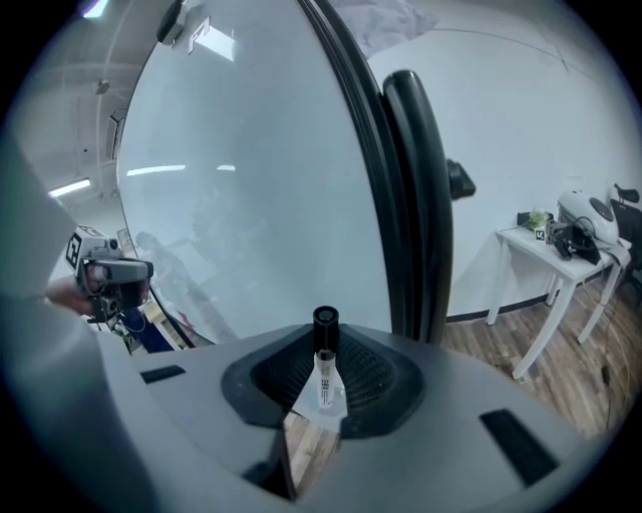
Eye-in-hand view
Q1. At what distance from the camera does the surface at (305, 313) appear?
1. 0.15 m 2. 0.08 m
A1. 1

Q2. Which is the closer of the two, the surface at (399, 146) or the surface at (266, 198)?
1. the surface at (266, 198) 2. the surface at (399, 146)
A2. 2

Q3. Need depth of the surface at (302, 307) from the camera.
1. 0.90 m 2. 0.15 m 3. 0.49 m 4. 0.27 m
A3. 2

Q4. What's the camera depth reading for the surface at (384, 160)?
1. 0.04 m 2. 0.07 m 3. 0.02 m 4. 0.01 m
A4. 2

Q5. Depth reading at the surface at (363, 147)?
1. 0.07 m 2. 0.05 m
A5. 1

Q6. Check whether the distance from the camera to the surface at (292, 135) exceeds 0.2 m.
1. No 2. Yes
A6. 1

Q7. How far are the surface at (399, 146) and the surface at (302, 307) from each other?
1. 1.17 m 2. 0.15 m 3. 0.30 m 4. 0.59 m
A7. 2

